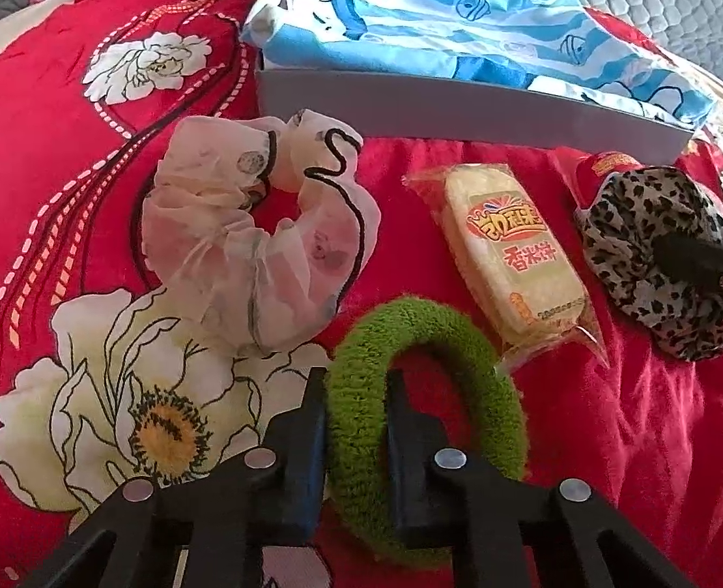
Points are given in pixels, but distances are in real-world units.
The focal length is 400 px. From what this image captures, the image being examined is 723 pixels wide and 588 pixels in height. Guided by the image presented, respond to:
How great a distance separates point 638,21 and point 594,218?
80.4cm

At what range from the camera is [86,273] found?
12.9cm

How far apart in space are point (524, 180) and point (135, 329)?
0.627 ft

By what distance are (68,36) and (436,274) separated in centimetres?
32.5

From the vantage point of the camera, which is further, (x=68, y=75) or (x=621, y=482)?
(x=68, y=75)

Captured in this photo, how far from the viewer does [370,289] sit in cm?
14.4

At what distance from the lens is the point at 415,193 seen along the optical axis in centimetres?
17.7

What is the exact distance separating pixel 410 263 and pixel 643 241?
0.098 metres

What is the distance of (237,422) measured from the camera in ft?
0.400

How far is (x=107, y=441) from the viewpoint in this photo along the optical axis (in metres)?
0.103

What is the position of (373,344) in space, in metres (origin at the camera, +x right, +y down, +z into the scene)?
(0.003, 0.014, 0.112)

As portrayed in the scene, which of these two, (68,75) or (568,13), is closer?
(68,75)

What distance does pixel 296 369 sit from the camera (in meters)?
0.129

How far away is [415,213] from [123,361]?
13.0 cm

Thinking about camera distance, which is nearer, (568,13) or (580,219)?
(580,219)

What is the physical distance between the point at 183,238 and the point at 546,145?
203 millimetres

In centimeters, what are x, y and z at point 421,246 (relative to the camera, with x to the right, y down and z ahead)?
(2.4, -1.9, 16.0)

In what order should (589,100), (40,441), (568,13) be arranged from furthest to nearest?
(568,13), (589,100), (40,441)

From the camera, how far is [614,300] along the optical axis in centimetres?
14.7

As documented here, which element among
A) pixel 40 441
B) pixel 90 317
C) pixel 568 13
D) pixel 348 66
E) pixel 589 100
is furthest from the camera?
pixel 568 13

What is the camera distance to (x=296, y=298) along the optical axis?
0.398ft

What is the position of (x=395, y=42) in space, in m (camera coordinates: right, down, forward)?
(0.025, -0.188, 0.259)

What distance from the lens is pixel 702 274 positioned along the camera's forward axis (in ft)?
0.376
